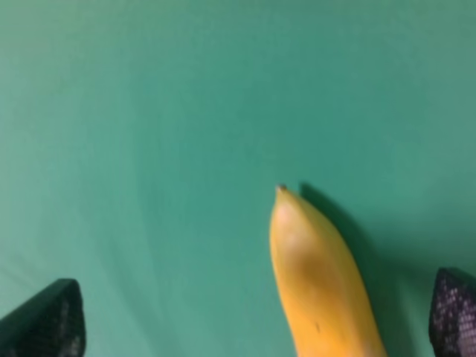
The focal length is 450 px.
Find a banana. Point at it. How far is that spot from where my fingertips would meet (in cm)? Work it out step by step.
Where the fingertips would meet: pixel (254, 296), depth ≈ 12.0 cm
Banana: pixel (323, 294), depth ≈ 16.4 cm
Forward = object depth - fingertip depth = 16.4 - 12.0 = 4.4 cm
Right of the fingertips ≈ 2.7 cm
Down from the fingertips ≈ 1.0 cm
Total distance = √(forward² + right² + down²) = √(4.4² + 2.7² + 1.0²) = 5.3 cm
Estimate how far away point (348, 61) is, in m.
0.161
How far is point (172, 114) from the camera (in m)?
0.197
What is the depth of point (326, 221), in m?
0.172
